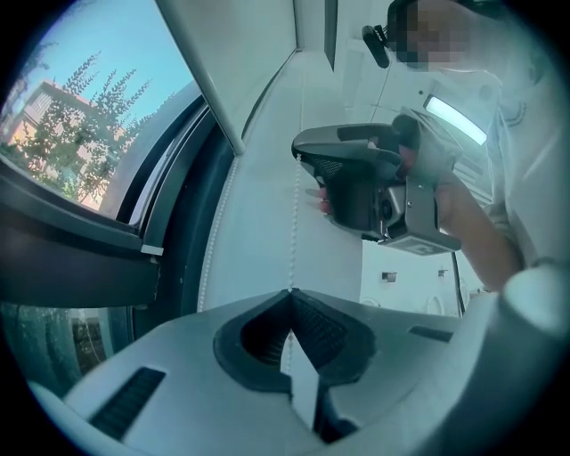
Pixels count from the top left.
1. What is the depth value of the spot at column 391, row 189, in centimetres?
9.0
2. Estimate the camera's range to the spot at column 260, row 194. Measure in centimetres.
20.5
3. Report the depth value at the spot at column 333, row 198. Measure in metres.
0.138
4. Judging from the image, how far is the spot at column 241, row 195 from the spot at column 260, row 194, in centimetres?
3.2
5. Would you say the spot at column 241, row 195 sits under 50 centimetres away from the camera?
yes
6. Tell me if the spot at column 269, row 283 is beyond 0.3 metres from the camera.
no
